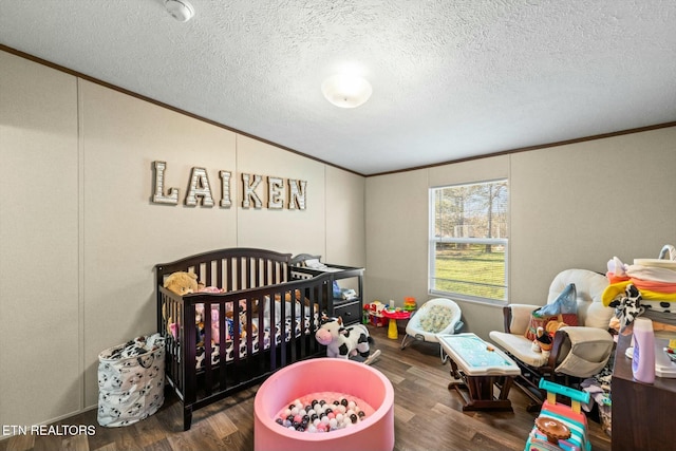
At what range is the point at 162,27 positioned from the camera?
1.51 meters

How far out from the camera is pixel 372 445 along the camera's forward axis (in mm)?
1438

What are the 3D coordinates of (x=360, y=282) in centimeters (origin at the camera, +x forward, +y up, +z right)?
(309, -65, 26)

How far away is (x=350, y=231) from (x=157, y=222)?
2515mm

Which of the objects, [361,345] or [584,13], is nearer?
[584,13]

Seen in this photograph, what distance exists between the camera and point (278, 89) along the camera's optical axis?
6.75ft

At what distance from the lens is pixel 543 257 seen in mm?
2807

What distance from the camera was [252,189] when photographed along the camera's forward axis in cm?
295

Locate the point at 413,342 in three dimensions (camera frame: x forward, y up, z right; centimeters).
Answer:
(328, -142, 91)

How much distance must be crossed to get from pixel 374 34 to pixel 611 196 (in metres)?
2.61

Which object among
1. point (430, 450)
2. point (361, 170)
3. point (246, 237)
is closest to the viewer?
point (430, 450)

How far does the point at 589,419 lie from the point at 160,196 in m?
3.73

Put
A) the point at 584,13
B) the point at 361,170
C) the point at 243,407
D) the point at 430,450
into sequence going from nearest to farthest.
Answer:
the point at 584,13 → the point at 430,450 → the point at 243,407 → the point at 361,170

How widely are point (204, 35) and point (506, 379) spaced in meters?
3.04

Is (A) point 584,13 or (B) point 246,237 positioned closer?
(A) point 584,13

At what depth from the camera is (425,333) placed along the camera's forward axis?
9.55 feet

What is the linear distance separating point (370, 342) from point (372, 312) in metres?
0.61

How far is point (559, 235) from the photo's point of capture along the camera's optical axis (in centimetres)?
272

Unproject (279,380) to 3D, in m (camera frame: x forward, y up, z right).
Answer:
(1.88, -1.08, -0.41)

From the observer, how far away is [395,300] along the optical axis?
3986mm

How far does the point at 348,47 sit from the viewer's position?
1.57 meters

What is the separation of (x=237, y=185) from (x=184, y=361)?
1694 millimetres

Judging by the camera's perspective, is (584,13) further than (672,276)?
Yes
